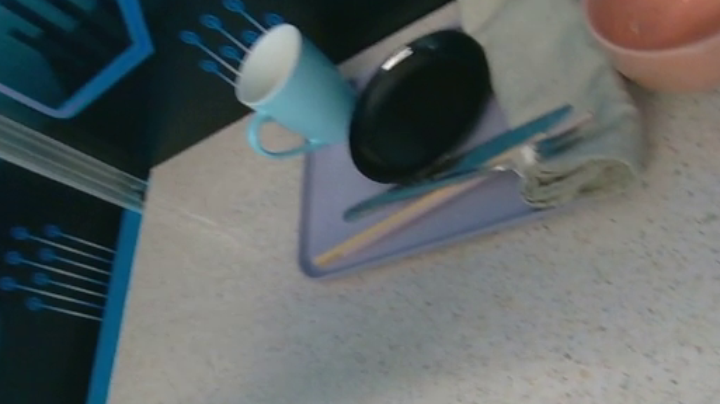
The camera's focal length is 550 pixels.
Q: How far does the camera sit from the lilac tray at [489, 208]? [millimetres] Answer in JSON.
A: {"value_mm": 431}
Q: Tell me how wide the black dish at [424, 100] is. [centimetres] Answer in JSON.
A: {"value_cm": 14.7}
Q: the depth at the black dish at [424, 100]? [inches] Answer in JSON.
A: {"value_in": 19.5}
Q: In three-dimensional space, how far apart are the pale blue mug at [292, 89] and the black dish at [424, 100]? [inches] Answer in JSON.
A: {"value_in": 4.7}
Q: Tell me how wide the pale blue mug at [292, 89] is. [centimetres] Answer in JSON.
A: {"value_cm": 9.6}
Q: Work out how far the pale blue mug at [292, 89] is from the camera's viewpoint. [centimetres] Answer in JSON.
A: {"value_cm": 49.0}
